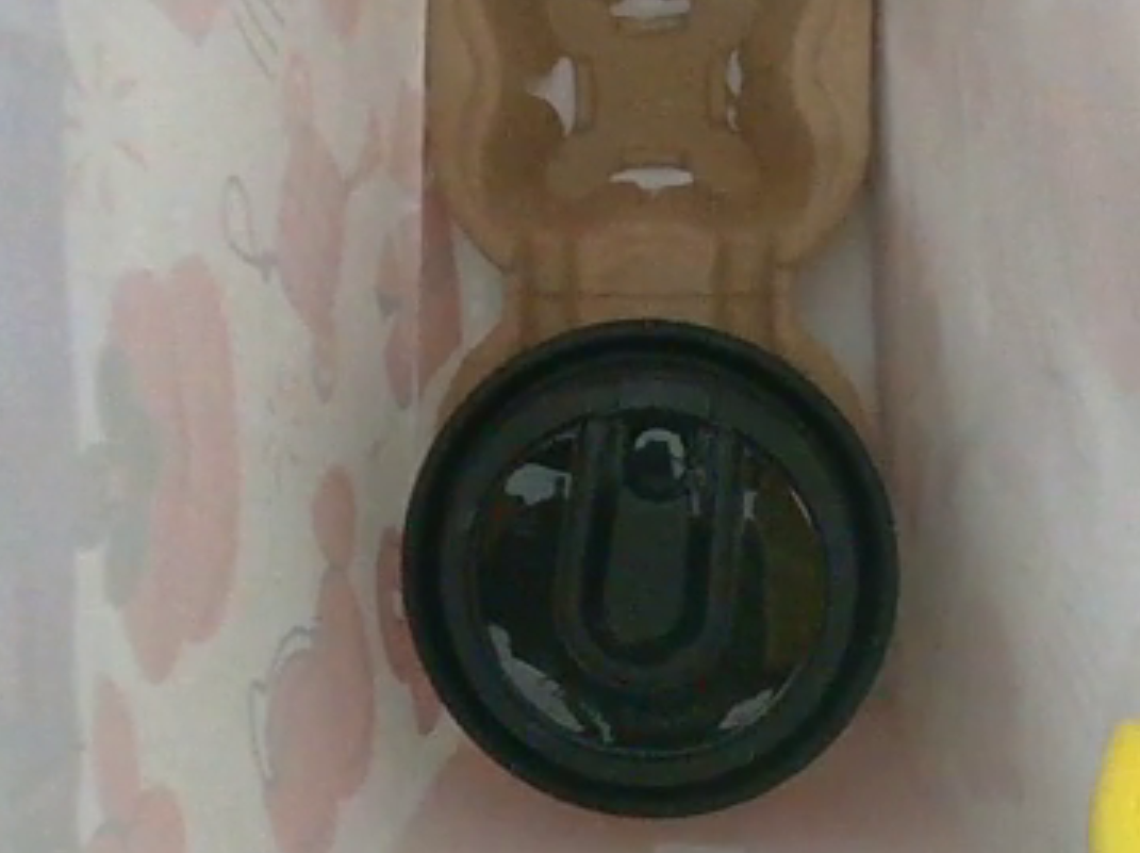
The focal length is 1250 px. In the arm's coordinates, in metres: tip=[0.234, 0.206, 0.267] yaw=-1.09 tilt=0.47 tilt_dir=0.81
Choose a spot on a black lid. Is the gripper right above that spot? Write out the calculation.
Black lid: at (653, 554)
Spot straight below the gripper: (633, 523)
Offset right in the image: about 0.003 m
Offset up in the image: about -0.006 m
Image right, in the arm's axes = (cos(yaw), sin(yaw)) = (cos(-1.09), sin(-1.09)) = (0.462, -0.887)
Image up, in the arm's axes = (-sin(yaw), cos(yaw)) = (0.887, 0.462)
Move = offset right * image right + offset up * image up = 0.003 * (0.462, -0.887) + (-0.006) * (0.887, 0.462) = (-0.004, -0.005) m
Target = tip + move = (0.234, 0.206) + (-0.004, -0.005) = (0.230, 0.201) m
Length of the move = sqrt((-0.004)^2 + (-0.005)^2) = 0.006 m
Lined up (within 0.02 m)? 0.006 < 0.02, so yes
